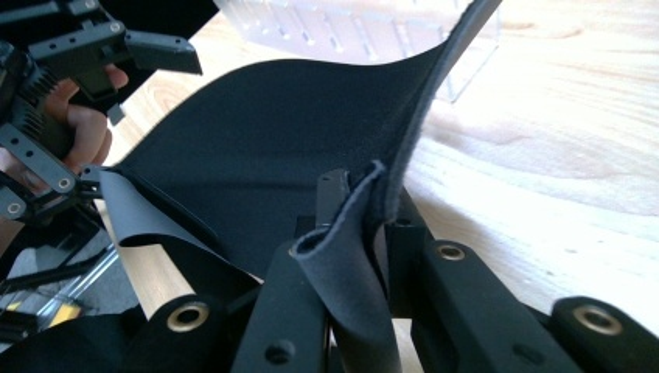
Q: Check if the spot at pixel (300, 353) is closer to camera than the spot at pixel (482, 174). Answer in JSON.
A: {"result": true}
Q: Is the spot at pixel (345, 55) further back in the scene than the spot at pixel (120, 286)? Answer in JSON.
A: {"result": false}
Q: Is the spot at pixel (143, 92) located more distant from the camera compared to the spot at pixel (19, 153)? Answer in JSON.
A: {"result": true}
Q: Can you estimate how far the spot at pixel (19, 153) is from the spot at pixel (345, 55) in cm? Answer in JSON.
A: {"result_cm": 23.8}
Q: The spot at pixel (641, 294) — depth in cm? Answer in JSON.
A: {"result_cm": 15.7}
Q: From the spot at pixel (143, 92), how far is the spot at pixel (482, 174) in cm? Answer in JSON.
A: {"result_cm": 45.0}
